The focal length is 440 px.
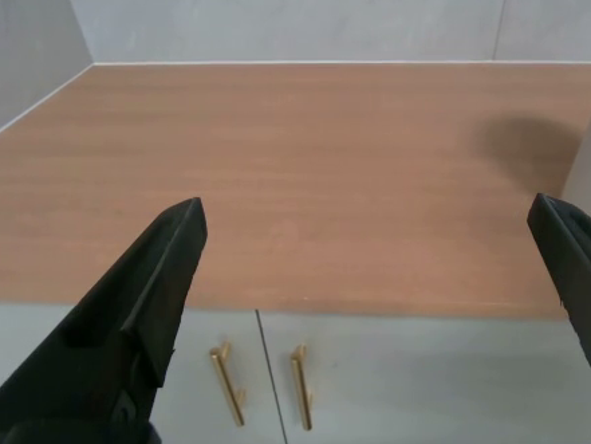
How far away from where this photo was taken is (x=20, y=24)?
2.441ft

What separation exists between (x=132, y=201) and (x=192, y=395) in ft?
0.784

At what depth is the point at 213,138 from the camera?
0.634m

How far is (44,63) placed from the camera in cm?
79.8

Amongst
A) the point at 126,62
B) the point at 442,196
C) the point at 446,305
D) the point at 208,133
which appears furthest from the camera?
the point at 126,62

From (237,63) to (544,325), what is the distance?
2.401ft

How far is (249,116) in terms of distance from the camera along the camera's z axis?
2.247ft

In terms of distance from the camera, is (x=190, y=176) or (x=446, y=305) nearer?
(x=446, y=305)

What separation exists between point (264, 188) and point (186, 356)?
20.3 cm

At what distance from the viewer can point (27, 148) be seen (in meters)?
0.646

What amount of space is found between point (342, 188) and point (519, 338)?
24.7cm

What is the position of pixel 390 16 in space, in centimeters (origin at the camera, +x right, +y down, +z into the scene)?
(17.6, -37.8, 79.3)

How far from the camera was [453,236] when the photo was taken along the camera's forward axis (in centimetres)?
42.8

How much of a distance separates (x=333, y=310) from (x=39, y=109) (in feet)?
2.097

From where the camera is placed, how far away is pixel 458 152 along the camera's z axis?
0.561 metres

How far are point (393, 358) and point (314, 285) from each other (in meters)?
0.125

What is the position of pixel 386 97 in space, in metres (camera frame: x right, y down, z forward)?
(0.152, -0.207, 0.714)

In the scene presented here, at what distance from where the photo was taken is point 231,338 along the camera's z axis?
1.426 feet

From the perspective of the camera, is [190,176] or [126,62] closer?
[190,176]

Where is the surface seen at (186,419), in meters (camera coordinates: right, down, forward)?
(-0.142, 0.261, 0.587)

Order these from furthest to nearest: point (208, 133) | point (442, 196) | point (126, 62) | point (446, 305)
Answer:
point (126, 62) > point (208, 133) > point (442, 196) > point (446, 305)

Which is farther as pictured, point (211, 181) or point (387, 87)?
point (387, 87)

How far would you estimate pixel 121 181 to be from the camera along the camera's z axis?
55.7 cm
